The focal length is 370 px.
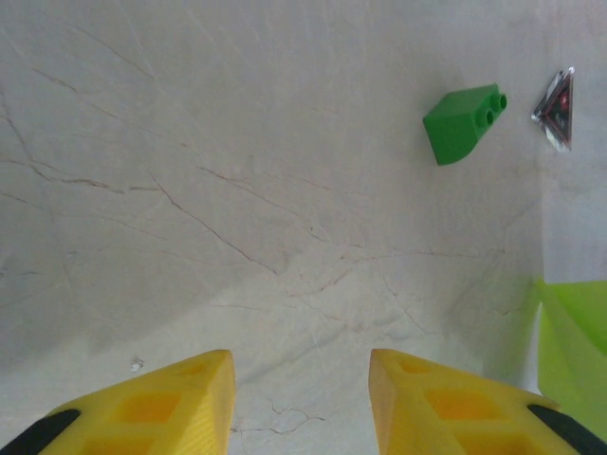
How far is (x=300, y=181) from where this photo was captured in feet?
0.532

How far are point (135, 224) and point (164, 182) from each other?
0.017 m

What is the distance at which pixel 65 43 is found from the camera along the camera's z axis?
106 mm

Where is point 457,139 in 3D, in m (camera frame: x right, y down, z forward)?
(0.087, -0.048, 0.201)

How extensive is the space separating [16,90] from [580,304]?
36.4 centimetres

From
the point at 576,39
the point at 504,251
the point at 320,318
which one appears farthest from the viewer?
the point at 576,39

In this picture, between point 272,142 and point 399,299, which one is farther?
point 399,299

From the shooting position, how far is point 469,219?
251 mm

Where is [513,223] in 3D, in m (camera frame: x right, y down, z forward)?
(0.170, -0.004, 0.293)

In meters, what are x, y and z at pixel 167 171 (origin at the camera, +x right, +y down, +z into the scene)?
(-0.045, -0.020, 0.128)

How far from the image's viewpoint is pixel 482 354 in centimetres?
28.4

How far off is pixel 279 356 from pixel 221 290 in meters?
0.044

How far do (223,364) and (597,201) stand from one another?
19.39 inches

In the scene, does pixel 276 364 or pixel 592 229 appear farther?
pixel 592 229

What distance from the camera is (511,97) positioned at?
270 millimetres

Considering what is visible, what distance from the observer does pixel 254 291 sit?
154 millimetres

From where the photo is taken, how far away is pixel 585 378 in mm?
260

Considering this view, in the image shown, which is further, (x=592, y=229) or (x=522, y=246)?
(x=592, y=229)

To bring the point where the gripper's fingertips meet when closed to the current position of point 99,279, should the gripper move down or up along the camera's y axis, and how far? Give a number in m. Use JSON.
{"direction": "up", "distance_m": 0.019}

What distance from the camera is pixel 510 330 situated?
31.1 cm

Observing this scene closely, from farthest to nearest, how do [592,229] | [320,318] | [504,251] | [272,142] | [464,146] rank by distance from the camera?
1. [592,229]
2. [504,251]
3. [464,146]
4. [320,318]
5. [272,142]

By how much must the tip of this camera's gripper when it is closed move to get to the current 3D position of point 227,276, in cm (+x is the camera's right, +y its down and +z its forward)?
(-2.9, -1.7, 5.3)

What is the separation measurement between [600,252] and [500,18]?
347mm

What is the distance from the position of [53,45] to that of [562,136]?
36.1cm

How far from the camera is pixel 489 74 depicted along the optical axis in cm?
24.8

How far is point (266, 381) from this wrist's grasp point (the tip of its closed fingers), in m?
0.078

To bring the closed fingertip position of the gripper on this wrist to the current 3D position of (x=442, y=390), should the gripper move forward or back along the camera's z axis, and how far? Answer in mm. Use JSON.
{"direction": "back", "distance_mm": 23}
